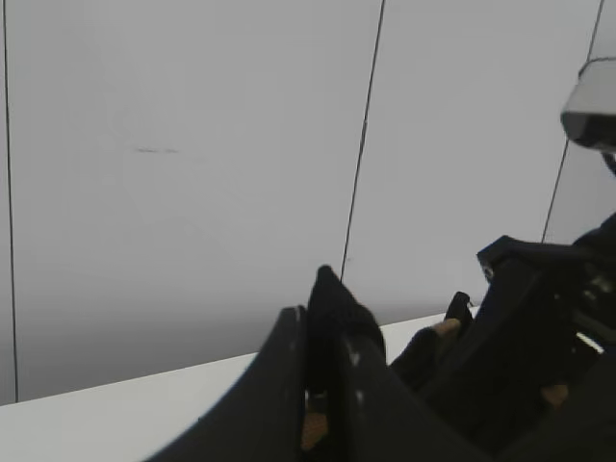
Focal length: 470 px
the grey panelled wall near (193, 144) → the spot at pixel (378, 86) length: 0.23 m
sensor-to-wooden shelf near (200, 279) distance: Not in the image
dist the spot at pixel (496, 174) to the spot at pixel (435, 106): 0.16 m
